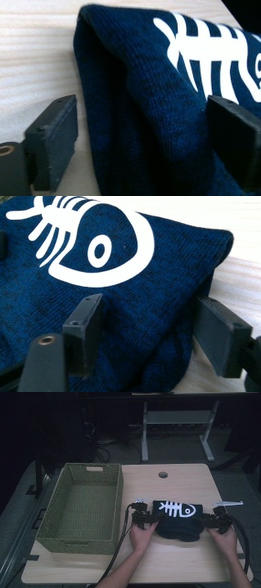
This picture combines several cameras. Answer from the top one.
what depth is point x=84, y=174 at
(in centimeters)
10.2
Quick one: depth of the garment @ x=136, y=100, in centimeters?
8.5
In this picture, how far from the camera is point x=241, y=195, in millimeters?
81
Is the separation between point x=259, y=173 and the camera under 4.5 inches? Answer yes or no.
Yes
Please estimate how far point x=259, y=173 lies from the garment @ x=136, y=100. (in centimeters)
5.0
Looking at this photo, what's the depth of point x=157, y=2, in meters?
0.229
